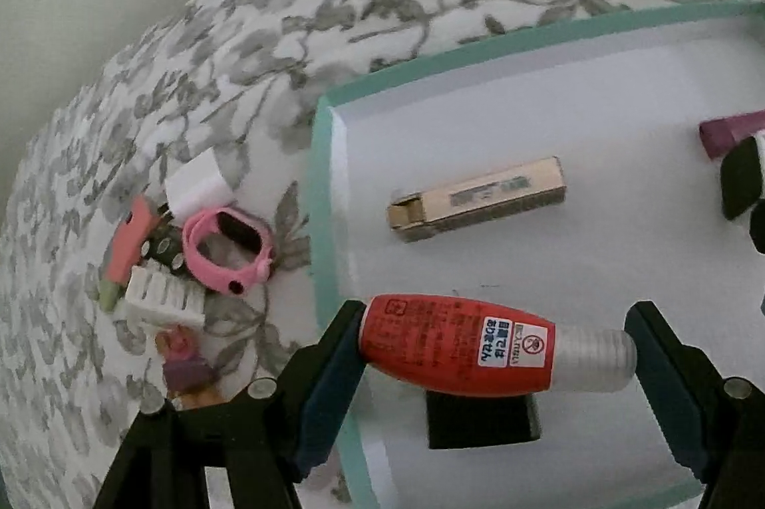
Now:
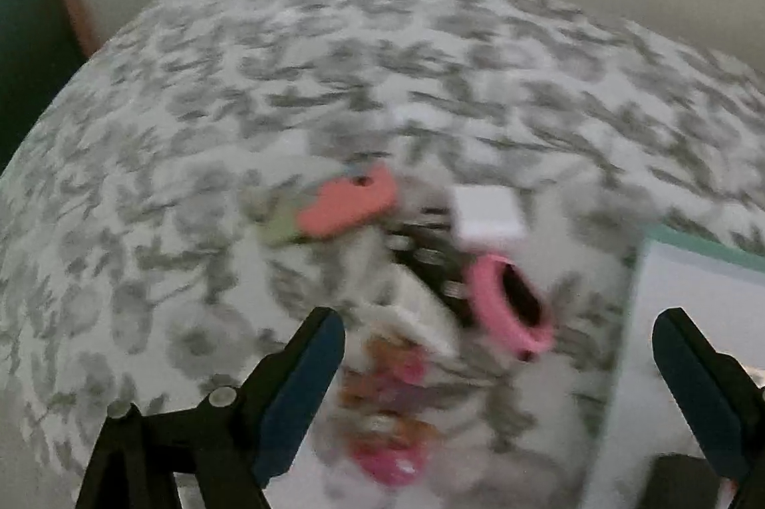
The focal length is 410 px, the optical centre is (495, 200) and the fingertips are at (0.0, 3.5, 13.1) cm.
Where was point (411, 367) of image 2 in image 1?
[179, 346]
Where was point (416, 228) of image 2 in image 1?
[157, 229]
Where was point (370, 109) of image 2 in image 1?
[132, 158]
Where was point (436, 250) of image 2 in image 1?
[167, 237]
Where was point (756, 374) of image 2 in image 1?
[518, 175]
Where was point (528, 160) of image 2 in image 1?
[231, 112]
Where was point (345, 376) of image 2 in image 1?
[164, 379]
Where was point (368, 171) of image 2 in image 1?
[131, 207]
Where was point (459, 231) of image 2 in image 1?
[173, 211]
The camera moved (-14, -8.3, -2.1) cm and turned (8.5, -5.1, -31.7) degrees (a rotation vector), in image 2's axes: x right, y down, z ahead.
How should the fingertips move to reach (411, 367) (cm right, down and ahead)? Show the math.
Same point in image 1: (179, 346)
Lens distortion: too large to triangulate
Estimated depth ≈ 19.3 cm
Right of the camera ≈ -4.3 cm
Down from the camera ≈ 8.5 cm
From the fingertips = (right, down, depth) - fingertips = (-4.3, 8.5, 19.3) - (0.0, 3.5, 13.1) = (-4.3, 5.0, 6.2) cm
If I closed now, would that point be between the fingertips? no
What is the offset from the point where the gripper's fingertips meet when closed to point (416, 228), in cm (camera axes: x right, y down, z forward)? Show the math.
Same point in image 1: (157, 229)
Lens distortion: too large to triangulate
Estimated depth ≈ 24.1 cm
Right of the camera ≈ -4.8 cm
Down from the camera ≈ 1.7 cm
From the fingertips = (right, down, depth) - fingertips = (-4.8, 1.7, 24.1) - (0.0, 3.5, 13.1) = (-4.8, -1.8, 11.0) cm
If I closed now, would that point be between the fingertips? no
